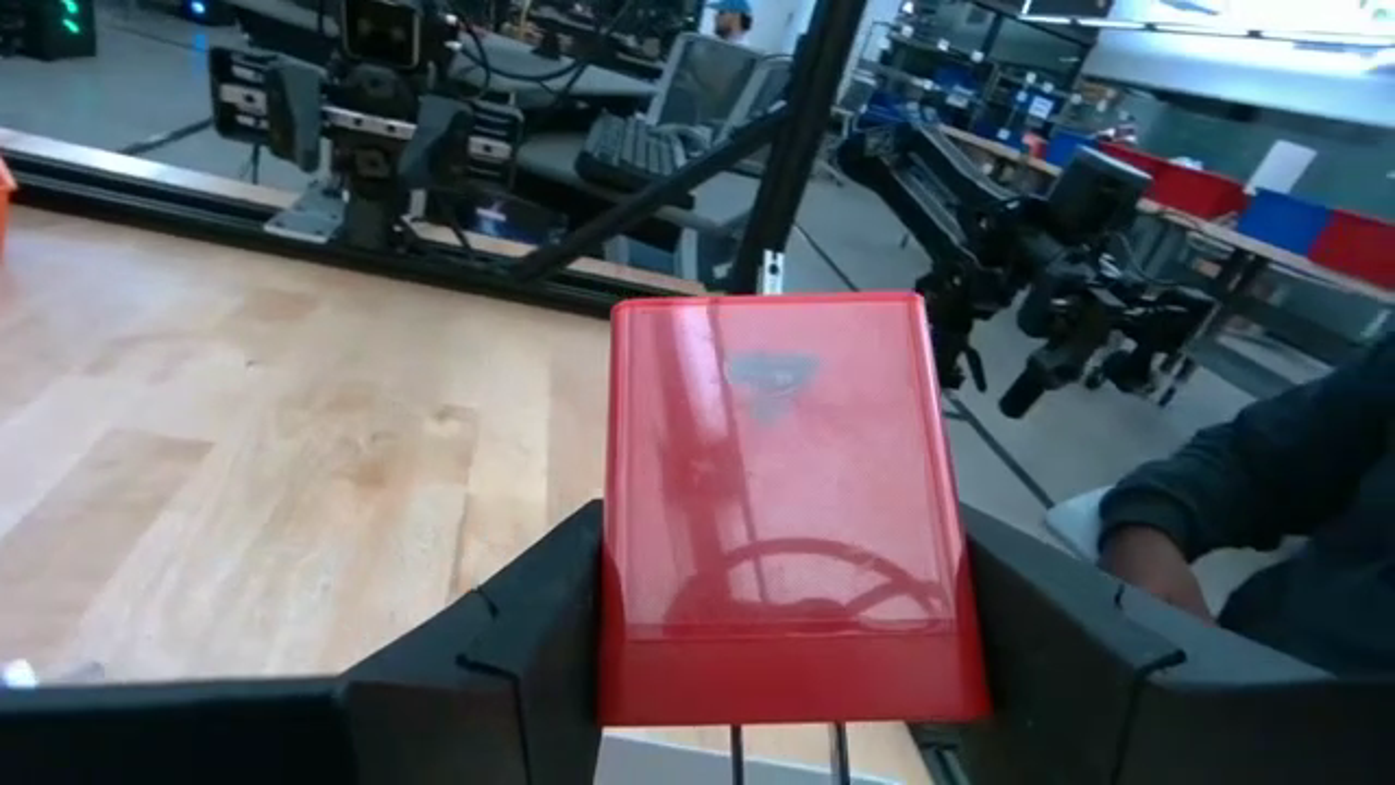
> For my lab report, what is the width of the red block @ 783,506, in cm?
4.4
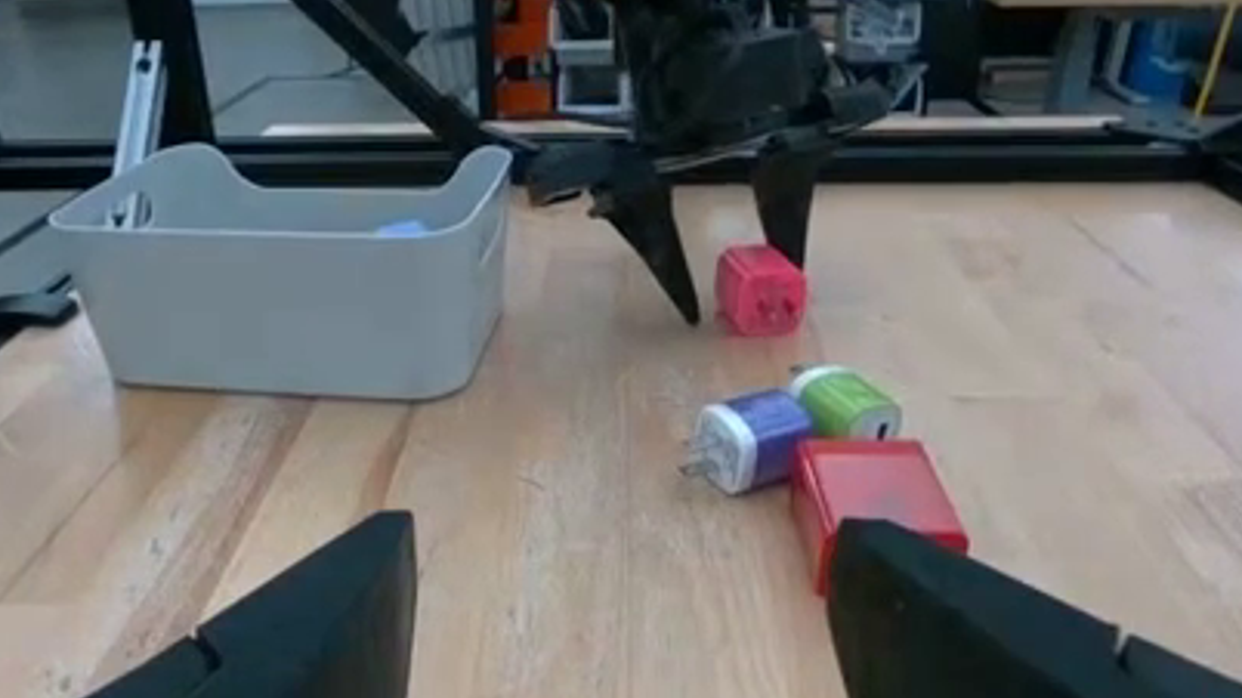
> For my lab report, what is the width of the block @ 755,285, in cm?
4.6
